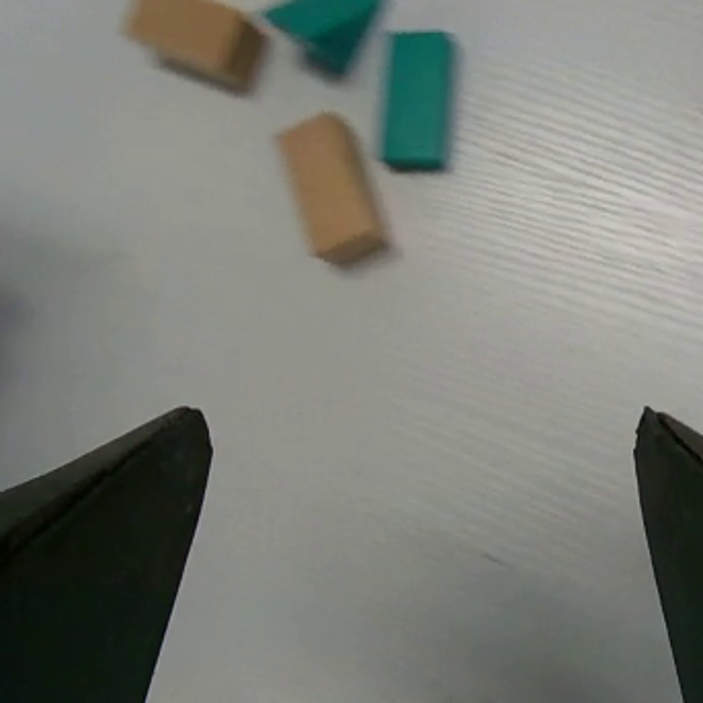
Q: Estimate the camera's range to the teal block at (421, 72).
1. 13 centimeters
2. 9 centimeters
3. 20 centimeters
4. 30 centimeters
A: 4
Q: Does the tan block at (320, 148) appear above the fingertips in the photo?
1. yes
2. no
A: 1
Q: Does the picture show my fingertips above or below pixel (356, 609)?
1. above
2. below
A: 1
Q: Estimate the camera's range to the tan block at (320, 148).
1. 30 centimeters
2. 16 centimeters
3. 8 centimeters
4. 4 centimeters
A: 1
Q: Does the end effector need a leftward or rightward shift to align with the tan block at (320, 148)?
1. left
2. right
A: 1
